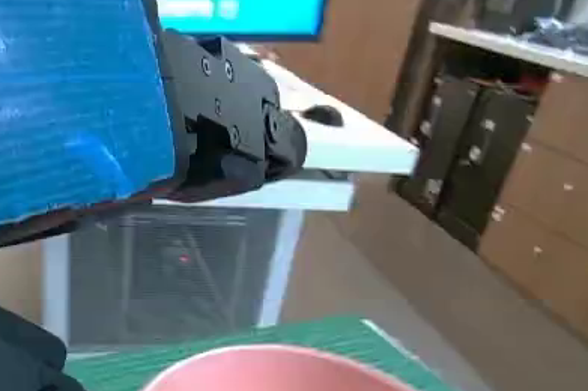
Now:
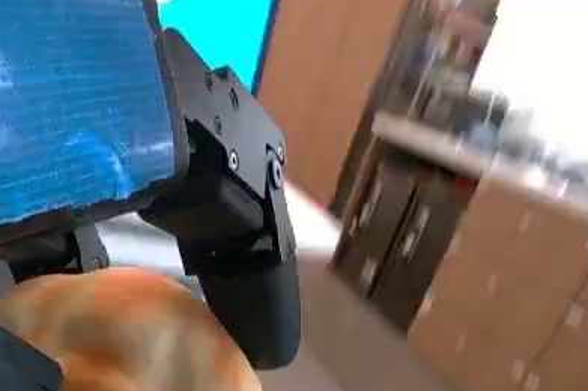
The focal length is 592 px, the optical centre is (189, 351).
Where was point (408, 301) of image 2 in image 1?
[477, 215]
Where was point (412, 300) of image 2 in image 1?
[482, 213]
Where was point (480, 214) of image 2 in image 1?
[551, 115]
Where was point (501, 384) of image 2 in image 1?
[581, 288]
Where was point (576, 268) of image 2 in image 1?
out of view
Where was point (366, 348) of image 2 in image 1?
[436, 266]
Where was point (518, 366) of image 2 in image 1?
out of view
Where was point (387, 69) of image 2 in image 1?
out of view
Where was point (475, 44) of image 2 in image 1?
out of view
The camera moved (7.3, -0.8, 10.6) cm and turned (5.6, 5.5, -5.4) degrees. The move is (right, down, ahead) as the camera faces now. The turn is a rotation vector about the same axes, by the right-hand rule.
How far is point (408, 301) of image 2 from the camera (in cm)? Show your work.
Match in image 1: (477, 215)
Lens distortion: small
Without the rotation = (477, 215) rotated by (-5.6, -5.5, 5.4) degrees = (414, 302)
Parallax in x = 414 - 408 = 6 px, too small to triangulate
Depth by eye: about 256.3 cm
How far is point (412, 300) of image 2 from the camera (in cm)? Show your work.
Match in image 1: (482, 213)
Lens distortion: small
Without the rotation = (482, 213) rotated by (-5.6, -5.5, 5.4) degrees = (419, 301)
Parallax in x = 419 - 412 = 7 px, too small to triangulate
Depth by eye: about 254.6 cm
